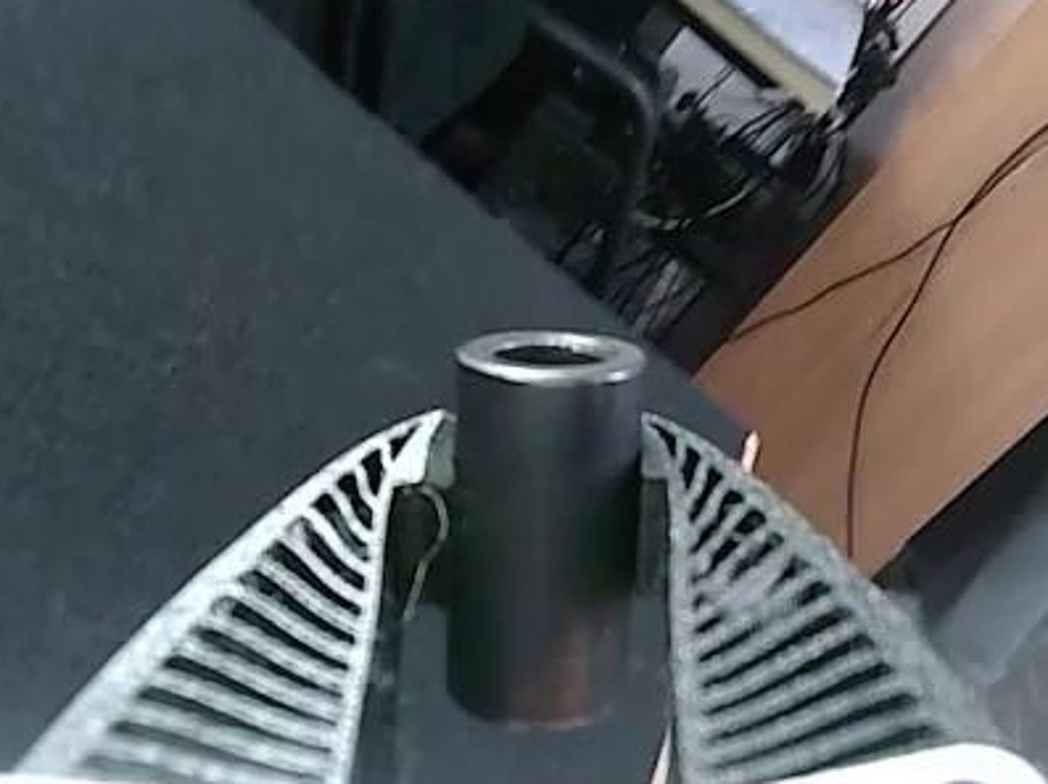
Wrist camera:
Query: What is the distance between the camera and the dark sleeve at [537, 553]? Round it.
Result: Depth: 5 inches.
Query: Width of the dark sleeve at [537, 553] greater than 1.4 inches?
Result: No.
